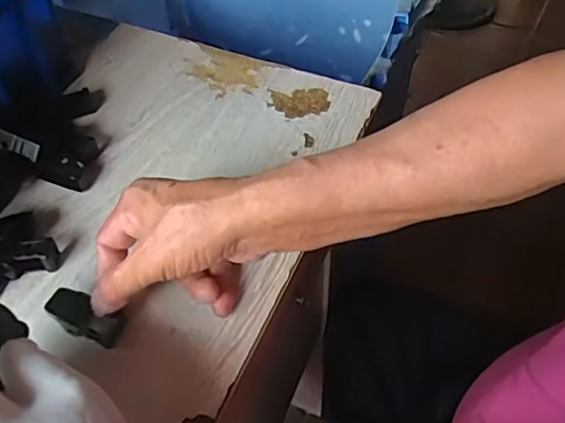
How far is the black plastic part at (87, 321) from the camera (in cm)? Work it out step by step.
Opposite edges: (49, 298), (120, 336)
True size ≈ 5.3 cm
Size in pixels = √((120 - 49)² + (336 - 298)²) = 81 px
Focal length ≈ 560 px
Distance from the camera = focal length · true size / size in pixels = 560 · 5.3 / 81 = 36.6 cm
